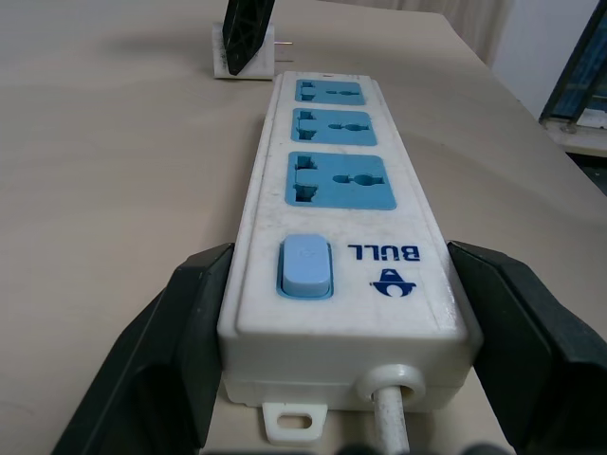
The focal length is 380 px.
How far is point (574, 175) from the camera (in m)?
0.199
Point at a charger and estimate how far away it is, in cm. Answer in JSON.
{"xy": [218, 59], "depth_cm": 25.1}
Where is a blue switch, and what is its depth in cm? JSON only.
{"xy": [305, 264], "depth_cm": 8.4}
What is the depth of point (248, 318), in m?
0.077
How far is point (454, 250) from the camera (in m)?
0.092
